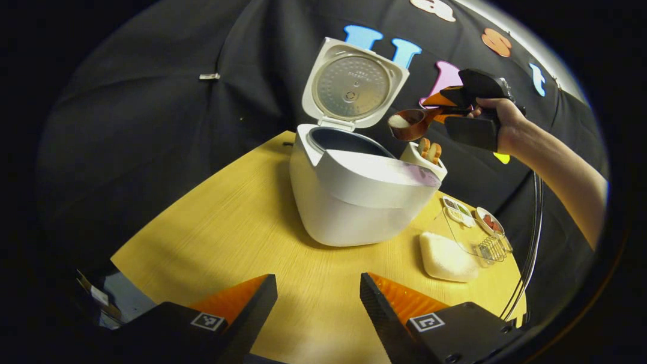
In this photo, of the cooker at column 351, row 199 and the tabletop at column 243, row 235, the more distant one is the tabletop.
Relative to the camera, the spot at pixel column 233, row 292 sits at a depth of 0.102m.
From the lens, the lid at column 354, row 84 is about 0.412m away.
